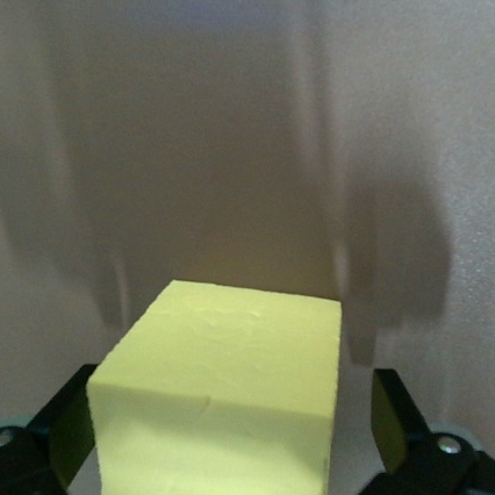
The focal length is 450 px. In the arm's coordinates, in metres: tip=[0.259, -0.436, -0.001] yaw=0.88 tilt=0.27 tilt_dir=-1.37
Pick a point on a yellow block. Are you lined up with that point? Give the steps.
Yellow block: pixel (212, 401)
Going straight down, the gripper lands at: (245, 377)
Gap right in the image ≈ 0.006 m (measured parallel to the ground, though from here the point appears left of the landing spot)
Gap up in the image ≈ 0.036 m (measured parallel to the ground, though from here the point appears below the landing spot)
Image right, in the arm's axes = (cos(yaw), sin(yaw)) = (cos(0.88), sin(0.88)) = (0.637, 0.771)
Image up, in the arm's axes = (-sin(yaw), cos(yaw)) = (-0.771, 0.637)
Move = gap right × image right + gap up × image up = 0.006 × (0.637, 0.771) + 0.036 × (-0.771, 0.637) = (-0.024, 0.028) m
New position = tip + move = (0.259, -0.436) + (-0.024, 0.028) = (0.235, -0.408) m
Length of the move = √((-0.024)² + 0.028²) = 0.037 m
Lined up (within 0.02 m)? 0.037 ≥ 0.02, so no
